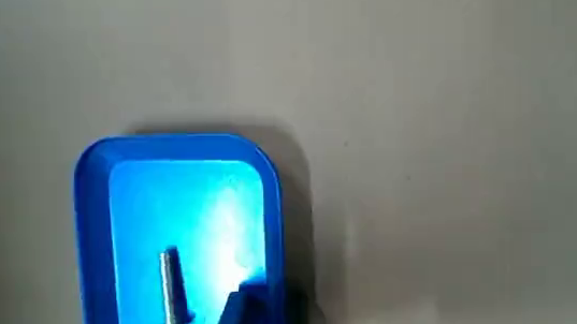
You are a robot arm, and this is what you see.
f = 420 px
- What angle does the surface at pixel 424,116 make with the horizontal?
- 0°
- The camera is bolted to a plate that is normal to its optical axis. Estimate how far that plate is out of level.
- 19°
